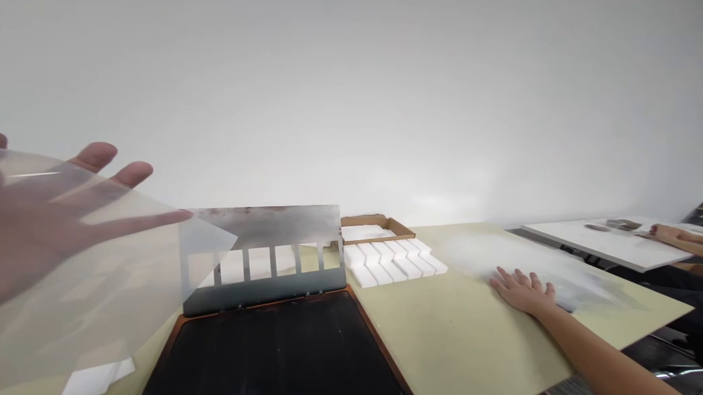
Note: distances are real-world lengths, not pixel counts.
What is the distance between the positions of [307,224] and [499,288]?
50.1 cm

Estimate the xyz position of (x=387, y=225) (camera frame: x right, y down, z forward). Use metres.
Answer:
(0.140, 0.143, 0.798)

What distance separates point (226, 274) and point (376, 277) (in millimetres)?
322

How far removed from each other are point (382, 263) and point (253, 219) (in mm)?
349

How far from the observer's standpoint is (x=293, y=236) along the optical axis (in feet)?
1.376

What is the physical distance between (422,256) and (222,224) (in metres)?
0.501

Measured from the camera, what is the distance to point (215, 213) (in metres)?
0.380

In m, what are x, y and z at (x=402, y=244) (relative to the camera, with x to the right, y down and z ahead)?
(0.153, 0.186, 0.614)

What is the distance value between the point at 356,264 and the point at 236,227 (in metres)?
0.307

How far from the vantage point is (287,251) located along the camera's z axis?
1.670 ft

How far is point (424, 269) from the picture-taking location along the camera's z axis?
531 mm

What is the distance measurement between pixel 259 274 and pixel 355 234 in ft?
1.094

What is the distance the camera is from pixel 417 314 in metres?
0.393

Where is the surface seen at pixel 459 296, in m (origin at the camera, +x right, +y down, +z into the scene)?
(0.246, 0.301, 0.451)

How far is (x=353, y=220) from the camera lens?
28.94 inches

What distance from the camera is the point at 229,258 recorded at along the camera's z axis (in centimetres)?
37.8

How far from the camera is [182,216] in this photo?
0.197 meters

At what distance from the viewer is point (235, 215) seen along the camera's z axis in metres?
0.394
